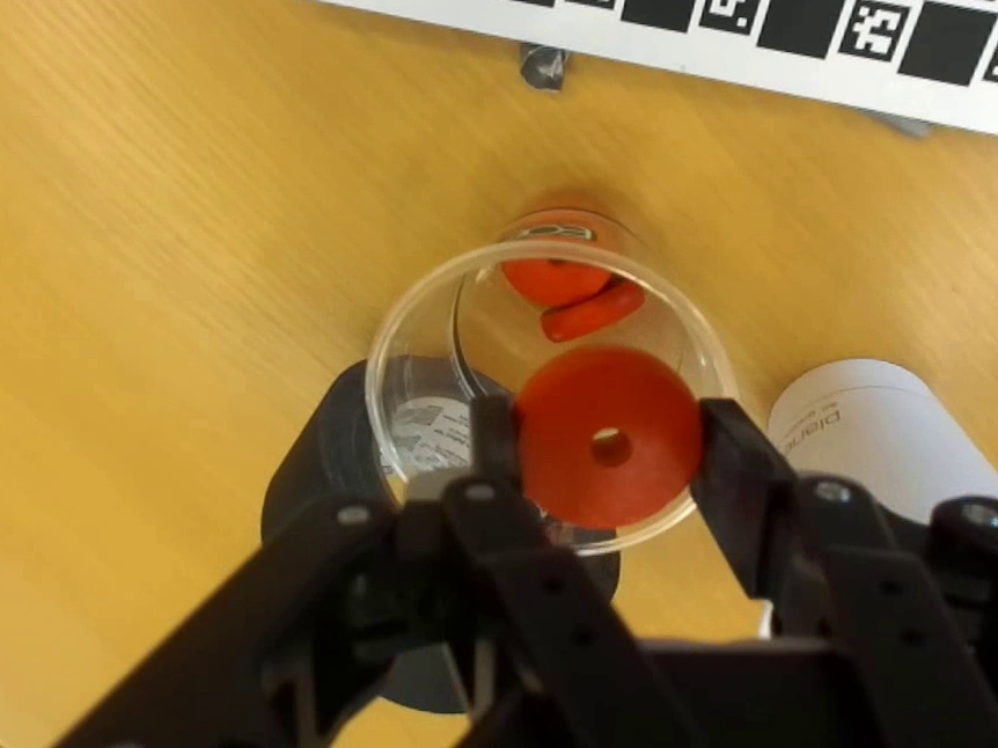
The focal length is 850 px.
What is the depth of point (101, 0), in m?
0.30
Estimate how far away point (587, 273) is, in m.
0.28
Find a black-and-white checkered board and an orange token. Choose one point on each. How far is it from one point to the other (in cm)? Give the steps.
Black-and-white checkered board: pixel (991, 22), depth ≈ 23.4 cm
Orange token: pixel (606, 404), depth ≈ 15.9 cm
Difference across the image ≈ 15.5 cm
Depth difference = 23.4 − 15.9 = 7.5 cm
Total distance = √(difference across the image² + depth difference²) = √(15.5² + 7.5²) = 17.2 cm
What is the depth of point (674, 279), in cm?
30.9
